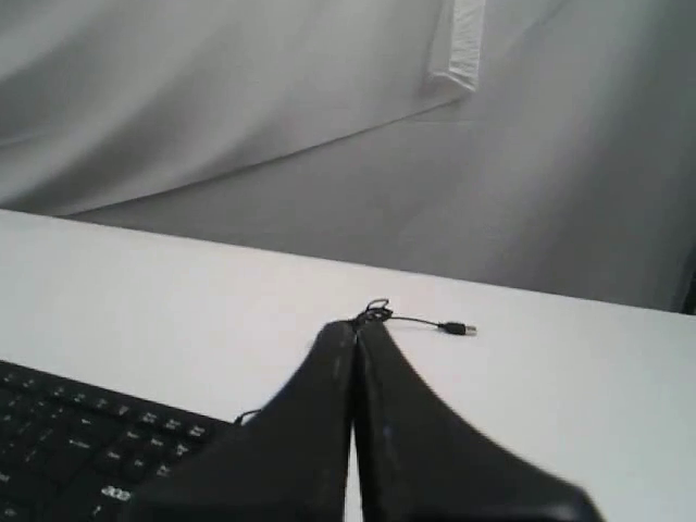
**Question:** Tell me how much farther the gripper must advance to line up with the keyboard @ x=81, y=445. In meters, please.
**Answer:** Roughly 0.190 m.

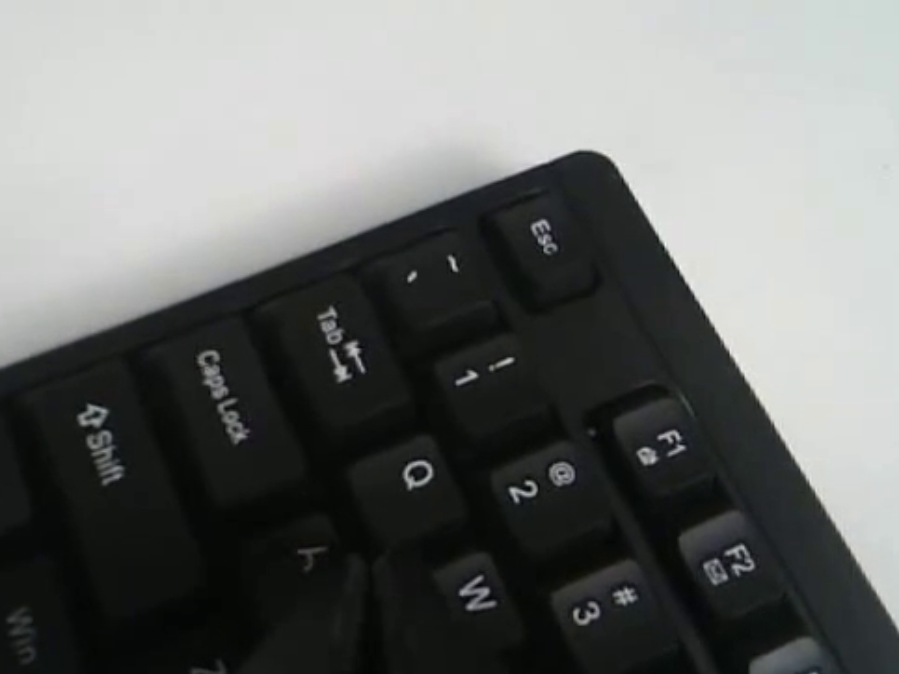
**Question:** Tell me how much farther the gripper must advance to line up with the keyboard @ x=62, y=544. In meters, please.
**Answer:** Roughly 0.014 m.

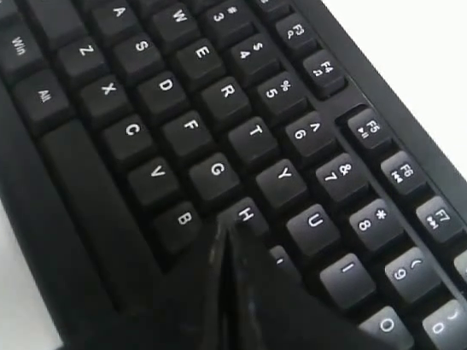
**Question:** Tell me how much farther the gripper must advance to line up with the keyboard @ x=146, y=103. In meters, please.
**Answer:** Roughly 0.049 m.

